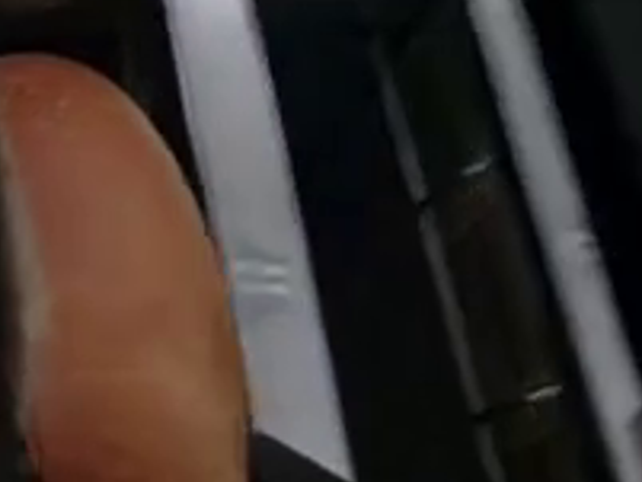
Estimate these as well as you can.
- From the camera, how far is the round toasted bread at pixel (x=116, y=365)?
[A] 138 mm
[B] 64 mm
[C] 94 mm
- [C] 94 mm
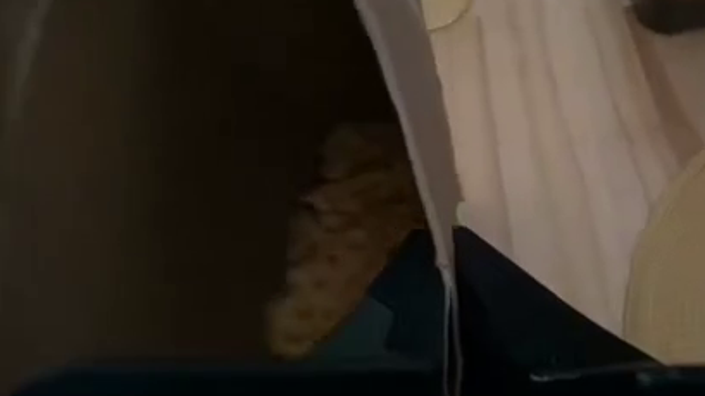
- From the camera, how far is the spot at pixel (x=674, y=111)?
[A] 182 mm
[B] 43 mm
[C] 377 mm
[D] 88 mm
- [C] 377 mm
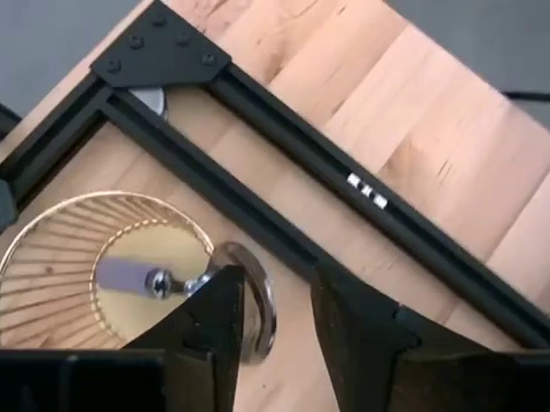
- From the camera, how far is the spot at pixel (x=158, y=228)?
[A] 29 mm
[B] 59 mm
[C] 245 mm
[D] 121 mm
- [C] 245 mm
